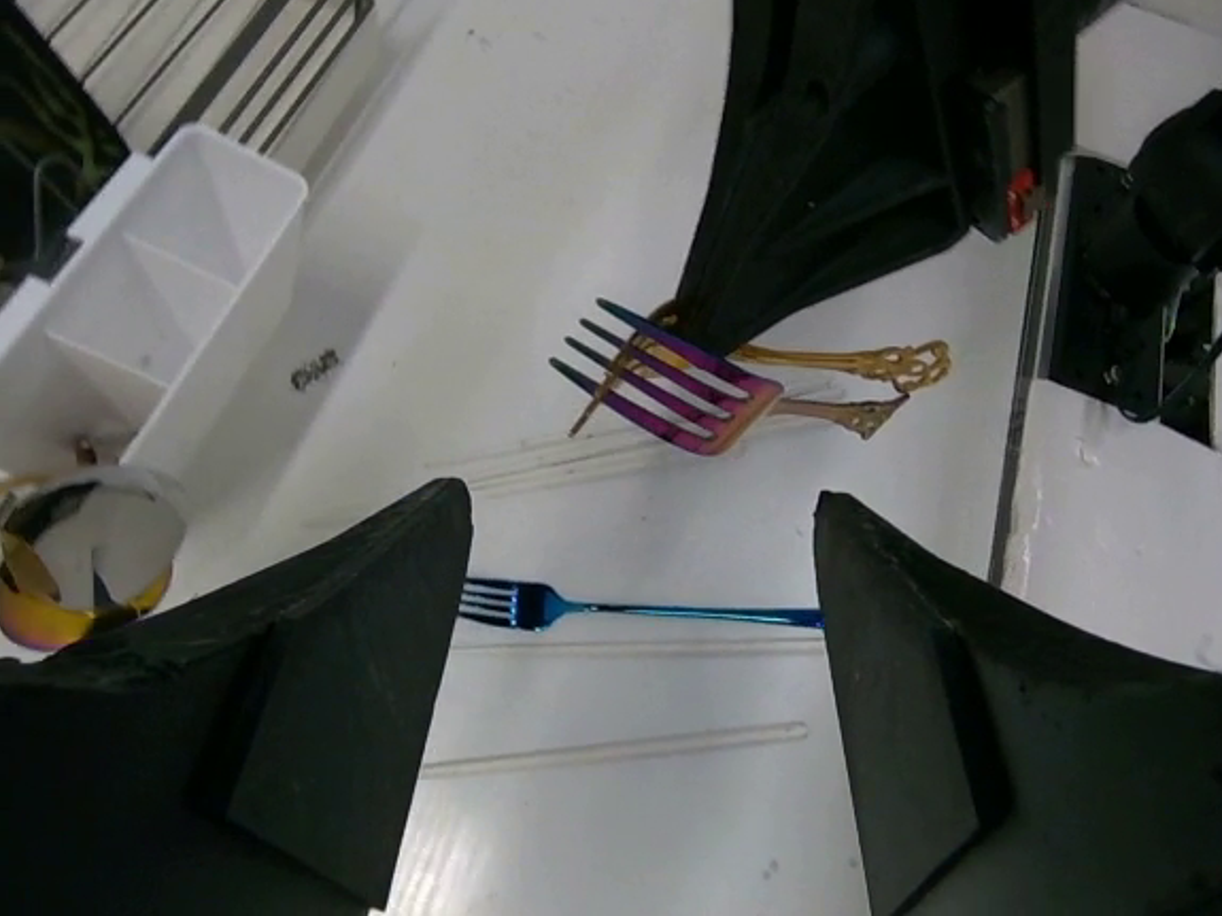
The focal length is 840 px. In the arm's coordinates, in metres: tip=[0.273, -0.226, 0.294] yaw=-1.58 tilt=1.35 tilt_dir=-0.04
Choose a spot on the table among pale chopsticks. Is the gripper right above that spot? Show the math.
Table among pale chopsticks: at (608, 751)
Going straight down, the gripper lands at: (567, 711)
Gap right in the picture ≈ 0.021 m
Gap up in the picture ≈ -0.017 m
Picture right, in the arm's axes = (cos(yaw), sin(yaw)) = (cos(-1.58), sin(-1.58)) = (-0.009, -1.000)
Picture up, in the arm's axes = (-sin(yaw), cos(yaw)) = (1.000, -0.009)
Move = gap right · picture right + gap up · picture up = 0.021 · (-0.009, -1.000) + (-0.017) · (1.000, -0.009) = (-0.017, -0.021) m
Goal = tip + move = (0.273, -0.226) + (-0.017, -0.021) = (0.256, -0.247) m
Distance to move = √((-0.017)² + (-0.021)²) = 0.027 m
Lined up (within 0.02 m)? 0.027 ≥ 0.02, so no
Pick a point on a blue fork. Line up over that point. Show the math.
Blue fork: at (651, 615)
Going straight down, the gripper lands at: (567, 711)
Gap right in the picture ≈ 0.040 m
Gap up in the picture ≈ 0.047 m
Picture right, in the arm's axes = (cos(yaw), sin(yaw)) = (cos(-1.58), sin(-1.58)) = (-0.009, -1.000)
Picture up, in the arm's axes = (-sin(yaw), cos(yaw)) = (1.000, -0.009)
Move = gap right · picture right + gap up · picture up = 0.040 · (-0.009, -1.000) + 0.047 · (1.000, -0.009) = (0.047, -0.040) m
Goal = tip + move = (0.273, -0.226) + (0.047, -0.040) = (0.320, -0.266) m
Distance to move = √(0.047² + (-0.040)²) = 0.062 m
Already lined up (within 0.02 m)? 0.062 ≥ 0.02, so no
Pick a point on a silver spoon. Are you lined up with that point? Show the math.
Silver spoon: at (77, 560)
Going straight down, the gripper lands at: (567, 711)
Gap right in the picture ≈ -0.135 m
Gap up in the picture ≈ 0.008 m
Picture right, in the arm's axes = (cos(yaw), sin(yaw)) = (cos(-1.58), sin(-1.58)) = (-0.009, -1.000)
Picture up, in the arm's axes = (-sin(yaw), cos(yaw)) = (1.000, -0.009)
Move = gap right · picture right + gap up · picture up = -0.135 · (-0.009, -1.000) + 0.008 · (1.000, -0.009) = (0.009, 0.135) m
Goal = tip + move = (0.273, -0.226) + (0.009, 0.135) = (0.282, -0.091) m
Distance to move = √(0.009² + 0.135²) = 0.135 m
Lined up (within 0.02 m)? 0.135 ≥ 0.02, so no
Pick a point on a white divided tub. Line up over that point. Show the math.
White divided tub: at (137, 311)
Going straight down, the gripper lands at: (567, 711)
Gap right in the picture ≈ -0.181 m
Gap up in the picture ≈ 0.126 m
Picture right, in the arm's axes = (cos(yaw), sin(yaw)) = (cos(-1.58), sin(-1.58)) = (-0.009, -1.000)
Picture up, in the arm's axes = (-sin(yaw), cos(yaw)) = (1.000, -0.009)
Move = gap right · picture right + gap up · picture up = -0.181 · (-0.009, -1.000) + 0.126 · (1.000, -0.009) = (0.128, 0.180) m
Goal = tip + move = (0.273, -0.226) + (0.128, 0.180) = (0.401, -0.046) m
Distance to move = √(0.128² + 0.180²) = 0.221 m
Already lined up (within 0.02 m)? 0.221 ≥ 0.02, so no
